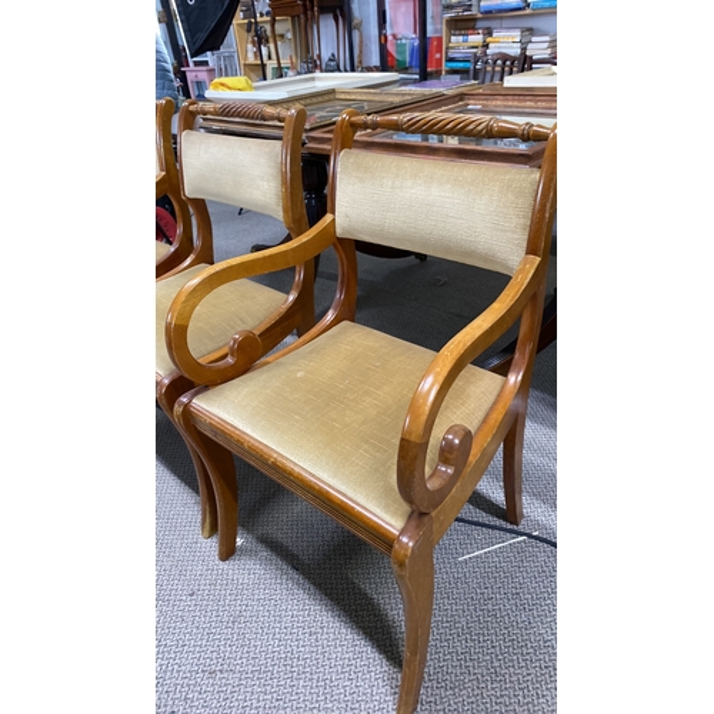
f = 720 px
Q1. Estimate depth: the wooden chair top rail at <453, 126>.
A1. 52.8 in.

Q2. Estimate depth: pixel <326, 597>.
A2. 61.6 in.

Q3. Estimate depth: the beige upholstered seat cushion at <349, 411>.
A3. 52.6 in.

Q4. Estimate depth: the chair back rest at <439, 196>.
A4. 54.3 in.

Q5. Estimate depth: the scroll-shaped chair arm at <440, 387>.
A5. 42.5 in.

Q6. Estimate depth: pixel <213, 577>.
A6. 64.2 in.

